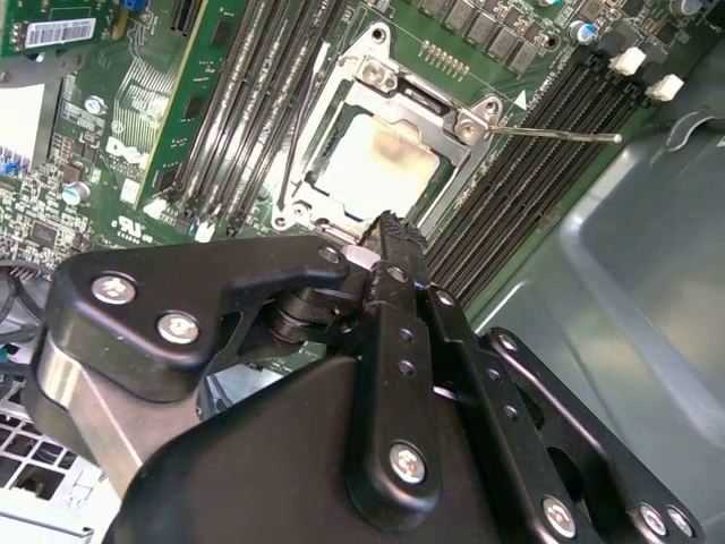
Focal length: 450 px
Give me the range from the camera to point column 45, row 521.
around 0.221 m
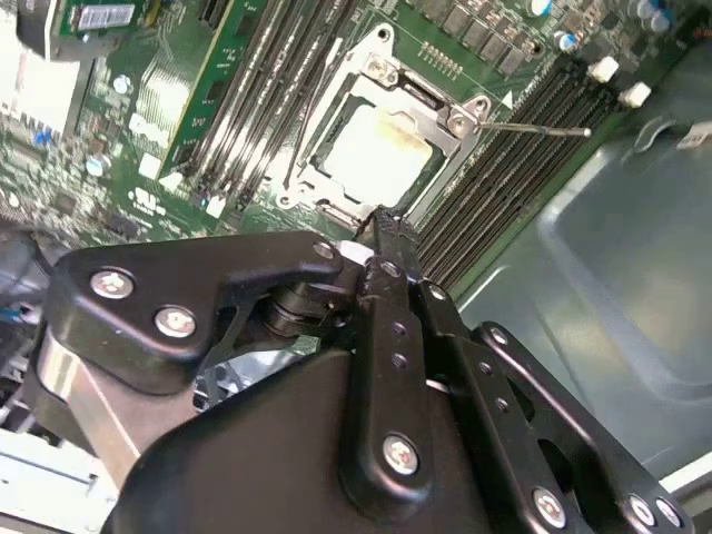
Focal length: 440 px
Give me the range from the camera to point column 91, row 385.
around 0.065 m
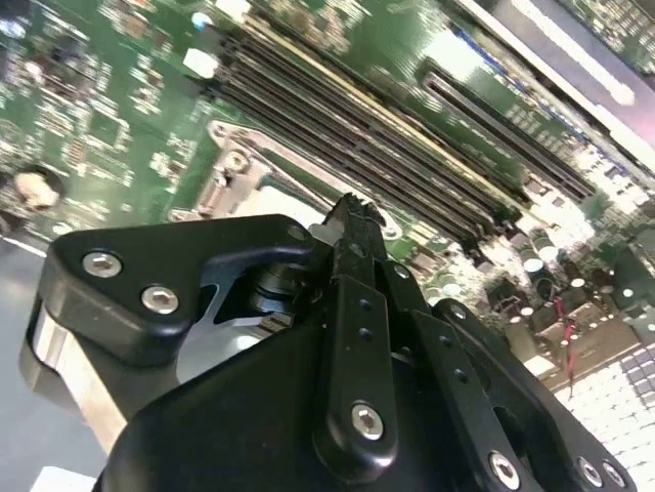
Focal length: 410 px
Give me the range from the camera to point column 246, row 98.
around 0.164 m
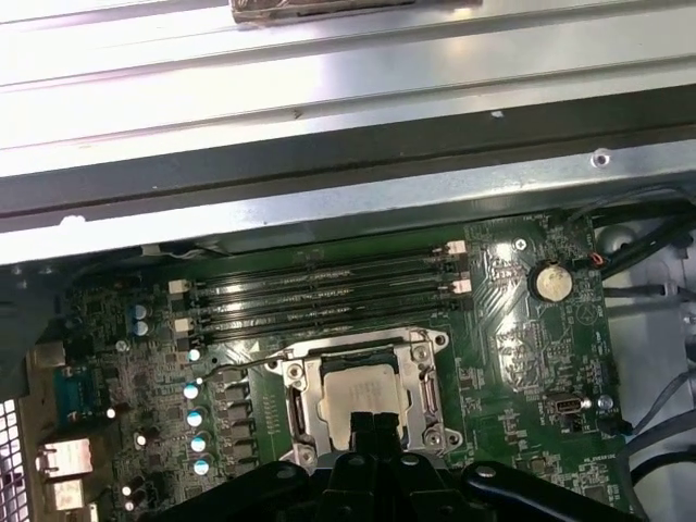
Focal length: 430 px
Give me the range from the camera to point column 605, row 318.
around 0.242 m
